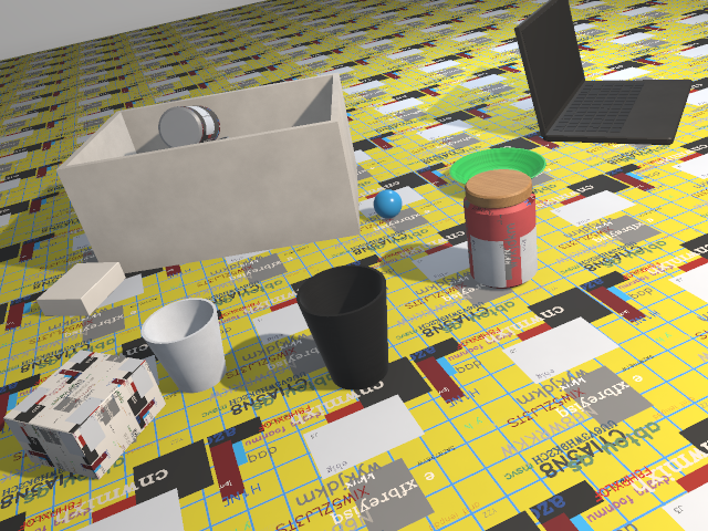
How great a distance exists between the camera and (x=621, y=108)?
1107 millimetres

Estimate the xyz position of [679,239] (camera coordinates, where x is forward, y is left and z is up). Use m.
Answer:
(0.742, -0.397, 0.032)

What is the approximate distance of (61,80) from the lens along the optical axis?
2346mm

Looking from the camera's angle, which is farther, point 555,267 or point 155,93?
point 155,93

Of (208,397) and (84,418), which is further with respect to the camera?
(208,397)

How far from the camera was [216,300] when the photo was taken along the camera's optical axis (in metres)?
0.817

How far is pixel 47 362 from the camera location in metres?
0.766

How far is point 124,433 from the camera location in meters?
0.607

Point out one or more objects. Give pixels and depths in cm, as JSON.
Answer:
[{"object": "can", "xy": [188, 125], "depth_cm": 94.2}, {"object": "laptop", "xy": [591, 101], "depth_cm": 116.4}, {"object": "jar", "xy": [501, 228], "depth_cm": 67.4}, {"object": "cup", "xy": [350, 333], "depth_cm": 57.3}]

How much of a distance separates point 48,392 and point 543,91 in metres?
0.882

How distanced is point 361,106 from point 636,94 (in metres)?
0.588

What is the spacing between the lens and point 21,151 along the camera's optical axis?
5.254ft

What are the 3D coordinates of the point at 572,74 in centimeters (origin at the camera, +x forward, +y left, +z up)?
(120.6, -43.0, 37.6)

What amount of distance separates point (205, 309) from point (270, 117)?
490 mm

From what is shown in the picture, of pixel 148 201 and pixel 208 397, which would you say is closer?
pixel 208 397

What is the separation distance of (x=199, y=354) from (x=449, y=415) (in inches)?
10.13

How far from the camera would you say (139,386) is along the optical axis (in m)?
0.622

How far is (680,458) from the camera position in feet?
1.585
